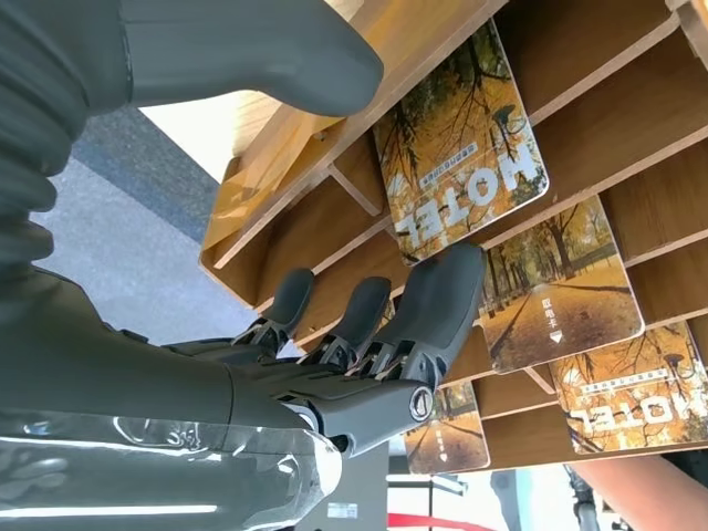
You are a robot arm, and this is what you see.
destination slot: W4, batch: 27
**Question:** nearer the camera? the point at (x=378, y=149) or the point at (x=528, y=172)
**Answer:** The point at (x=528, y=172)

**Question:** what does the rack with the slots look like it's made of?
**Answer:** Wood or wood-look board

**Question:** Which one is closer to the lens, the point at (x=61, y=228) or the hotel card at (x=461, y=149), in this image?
**Answer:** The hotel card at (x=461, y=149)

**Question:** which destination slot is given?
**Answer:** The destination slot is W4.

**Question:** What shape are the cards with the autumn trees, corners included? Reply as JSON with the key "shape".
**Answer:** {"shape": "rectangle with rounded corners"}

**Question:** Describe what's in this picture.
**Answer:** A grey robotic hand reaches toward a brown slotted rack holding several cards printed with autumn trees, some of them reading HOTEL.

**Question:** Find the depth of the point at (x=663, y=124). Answer in m.
**Answer:** 0.119m

**Question:** In terms of depth, which comes first from the camera: the point at (x=663, y=101) or the point at (x=399, y=194)?
**Answer:** The point at (x=663, y=101)

